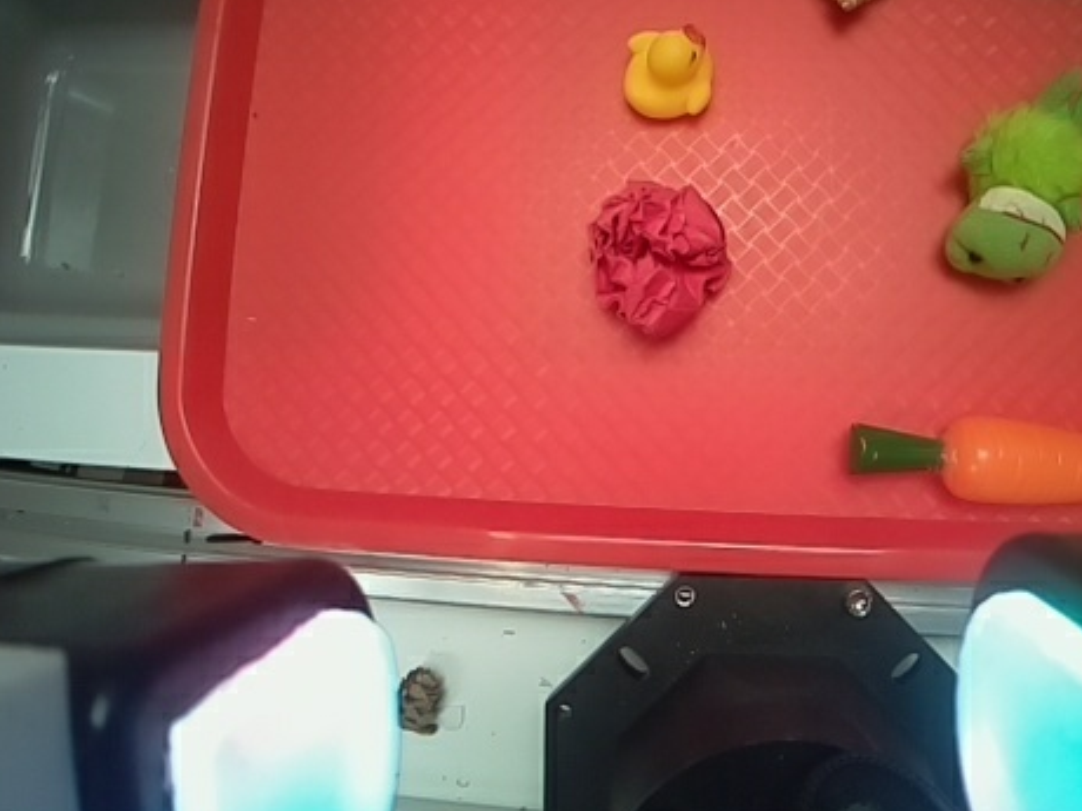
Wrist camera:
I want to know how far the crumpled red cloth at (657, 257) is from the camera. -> 25.5 cm, roughly.
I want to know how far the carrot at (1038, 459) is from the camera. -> 25.6 cm, roughly.
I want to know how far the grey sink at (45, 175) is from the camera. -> 30.7 cm, roughly.
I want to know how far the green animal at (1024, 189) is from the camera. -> 25.5 cm, roughly.
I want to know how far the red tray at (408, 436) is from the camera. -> 28.1 cm, roughly.
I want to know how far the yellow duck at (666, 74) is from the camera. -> 27.0 cm, roughly.
